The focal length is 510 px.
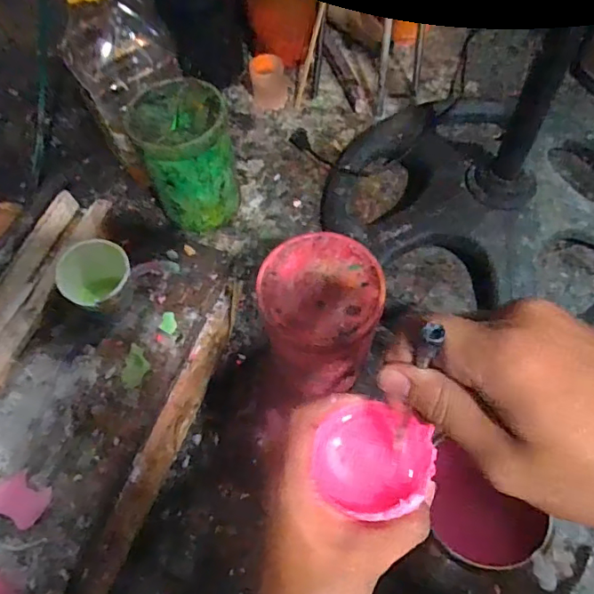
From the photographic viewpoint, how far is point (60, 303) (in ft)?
2.308

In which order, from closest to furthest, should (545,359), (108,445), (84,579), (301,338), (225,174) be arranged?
(545,359) → (301,338) → (84,579) → (108,445) → (225,174)

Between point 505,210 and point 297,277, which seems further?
point 505,210

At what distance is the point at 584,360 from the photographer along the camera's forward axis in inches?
7.77

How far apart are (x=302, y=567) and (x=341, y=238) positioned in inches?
13.55

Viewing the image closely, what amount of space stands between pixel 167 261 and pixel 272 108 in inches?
14.60

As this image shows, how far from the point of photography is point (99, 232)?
75.3 centimetres

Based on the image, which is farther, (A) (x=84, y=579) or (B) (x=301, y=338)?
(A) (x=84, y=579)

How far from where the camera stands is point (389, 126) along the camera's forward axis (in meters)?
0.854

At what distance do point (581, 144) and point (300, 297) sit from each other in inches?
23.11

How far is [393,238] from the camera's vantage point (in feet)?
2.373

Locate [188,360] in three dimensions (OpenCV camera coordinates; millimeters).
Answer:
(-147, 86, 683)

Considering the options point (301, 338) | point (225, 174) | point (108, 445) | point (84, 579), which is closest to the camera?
point (301, 338)

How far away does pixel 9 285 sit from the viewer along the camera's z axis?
71.6 centimetres

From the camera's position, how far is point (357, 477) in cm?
32.6

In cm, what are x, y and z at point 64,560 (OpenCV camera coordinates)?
(-25.8, 29.3, 56.2)

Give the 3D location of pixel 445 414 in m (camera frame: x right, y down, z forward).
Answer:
(0.064, 0.051, 0.219)

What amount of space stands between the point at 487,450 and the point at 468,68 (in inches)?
37.06

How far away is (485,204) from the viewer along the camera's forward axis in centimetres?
69.4

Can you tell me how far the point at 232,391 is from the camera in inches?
26.43

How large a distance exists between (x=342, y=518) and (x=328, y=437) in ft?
0.171

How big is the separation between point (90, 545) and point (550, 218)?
713 mm

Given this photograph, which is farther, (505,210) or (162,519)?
(505,210)
